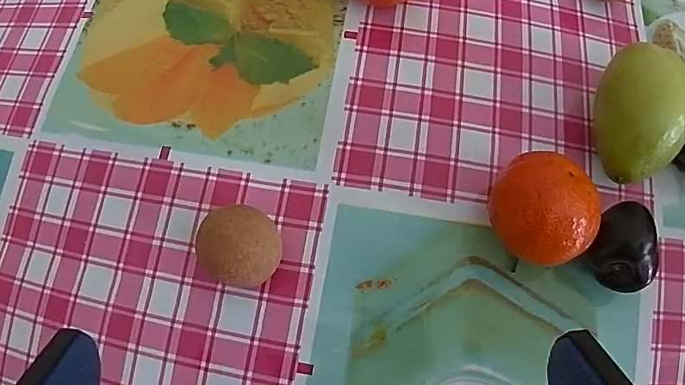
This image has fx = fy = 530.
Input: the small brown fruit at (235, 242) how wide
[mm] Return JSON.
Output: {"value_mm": 27}
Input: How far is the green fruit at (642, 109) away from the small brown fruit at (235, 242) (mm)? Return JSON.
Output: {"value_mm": 140}
